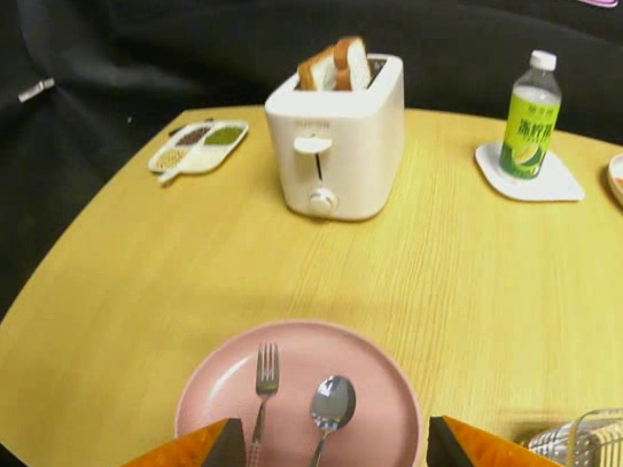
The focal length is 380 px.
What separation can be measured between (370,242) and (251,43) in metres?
0.574

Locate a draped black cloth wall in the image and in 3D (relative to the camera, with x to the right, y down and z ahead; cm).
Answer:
[146, 28], at (-38.2, -55.6, 67.8)

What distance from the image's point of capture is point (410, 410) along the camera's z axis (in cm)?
25.3

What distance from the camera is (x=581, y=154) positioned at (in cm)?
51.8

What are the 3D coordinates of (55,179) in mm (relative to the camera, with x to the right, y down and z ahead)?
(-695, -196, 846)

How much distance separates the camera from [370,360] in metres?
0.296

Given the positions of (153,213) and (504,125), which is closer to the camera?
(153,213)

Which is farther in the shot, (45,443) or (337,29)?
(337,29)

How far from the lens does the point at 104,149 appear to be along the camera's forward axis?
96.7cm

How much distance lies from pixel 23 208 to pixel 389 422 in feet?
3.237

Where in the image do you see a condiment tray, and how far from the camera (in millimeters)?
(199, 146), 652 millimeters

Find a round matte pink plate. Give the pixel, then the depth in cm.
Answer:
[297, 409], 27.6 cm

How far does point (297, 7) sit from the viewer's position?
0.593 metres

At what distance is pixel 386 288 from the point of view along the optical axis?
367 mm

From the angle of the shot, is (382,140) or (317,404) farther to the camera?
(382,140)

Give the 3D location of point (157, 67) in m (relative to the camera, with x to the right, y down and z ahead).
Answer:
(-0.374, -0.475, 0.778)

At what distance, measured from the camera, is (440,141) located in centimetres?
58.3

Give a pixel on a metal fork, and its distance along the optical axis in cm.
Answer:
(259, 433), 26.0 cm

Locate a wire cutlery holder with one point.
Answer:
[599, 443]

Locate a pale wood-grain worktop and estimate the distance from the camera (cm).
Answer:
(536, 314), 31.3 cm

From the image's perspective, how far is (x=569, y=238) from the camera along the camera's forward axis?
379 millimetres

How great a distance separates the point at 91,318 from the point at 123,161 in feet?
2.568

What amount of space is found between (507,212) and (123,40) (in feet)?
3.036
